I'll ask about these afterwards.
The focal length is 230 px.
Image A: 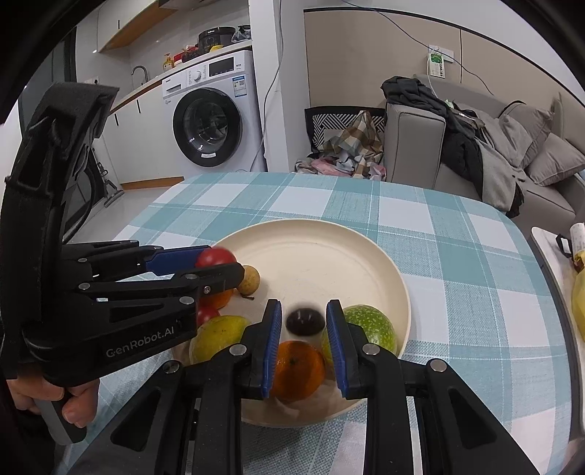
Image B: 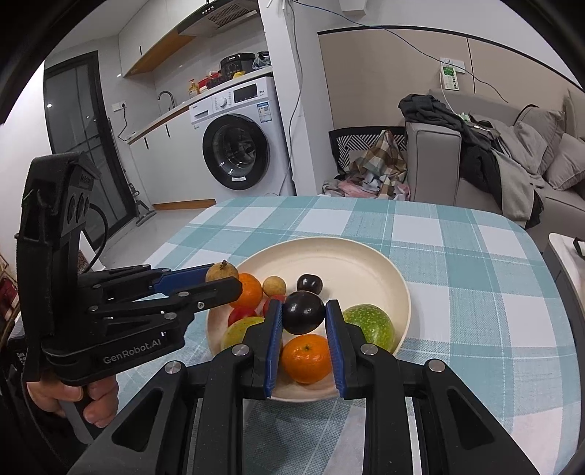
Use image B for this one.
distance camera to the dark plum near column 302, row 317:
113 millimetres
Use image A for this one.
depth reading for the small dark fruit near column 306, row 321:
168 millimetres
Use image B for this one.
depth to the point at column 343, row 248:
266 millimetres
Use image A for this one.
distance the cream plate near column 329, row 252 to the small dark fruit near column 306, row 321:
83 millimetres
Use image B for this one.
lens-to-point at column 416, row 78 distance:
967 millimetres
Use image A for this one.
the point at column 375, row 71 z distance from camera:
1014 millimetres
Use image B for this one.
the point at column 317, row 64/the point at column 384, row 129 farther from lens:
the point at column 384, row 129
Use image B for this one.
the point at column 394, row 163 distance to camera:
1301 millimetres
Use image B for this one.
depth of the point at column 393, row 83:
1056 millimetres
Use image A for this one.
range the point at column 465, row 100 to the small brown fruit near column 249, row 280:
1559 millimetres
